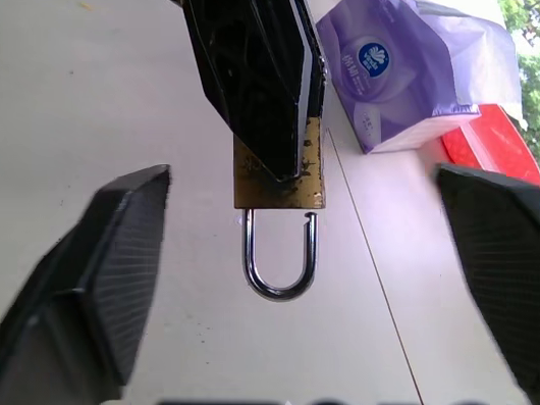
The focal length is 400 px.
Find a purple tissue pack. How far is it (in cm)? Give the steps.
Pixel: (389, 62)
Edges: (337, 91), (443, 38)
Size in pixels = √((443 − 337)² + (91 − 38)²) = 119 px
Real size ≈ 9.6 cm
Depth = focal length × real size / size in pixels = 400 × 9.6 / 119 = 32.3 cm
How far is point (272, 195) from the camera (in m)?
0.103
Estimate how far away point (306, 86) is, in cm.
9.9
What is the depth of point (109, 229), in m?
0.067
